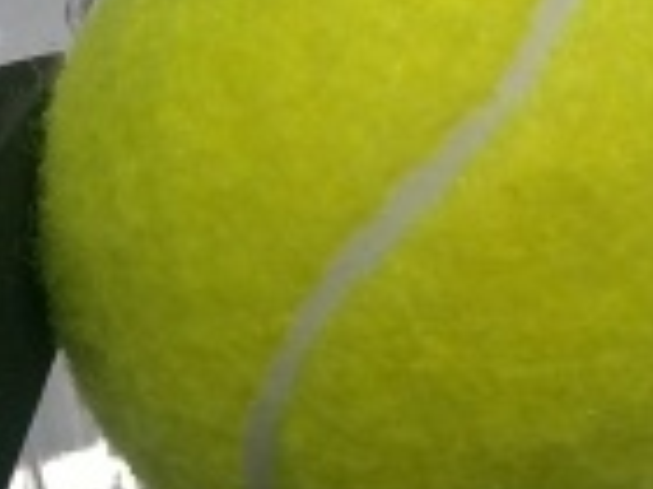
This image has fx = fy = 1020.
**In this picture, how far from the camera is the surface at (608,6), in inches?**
3.0 in.

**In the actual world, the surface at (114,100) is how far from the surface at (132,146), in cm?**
0.5 cm.

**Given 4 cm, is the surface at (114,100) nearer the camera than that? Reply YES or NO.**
NO.

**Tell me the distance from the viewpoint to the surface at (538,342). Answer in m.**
0.074 m.

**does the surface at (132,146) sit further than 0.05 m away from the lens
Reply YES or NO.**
YES.

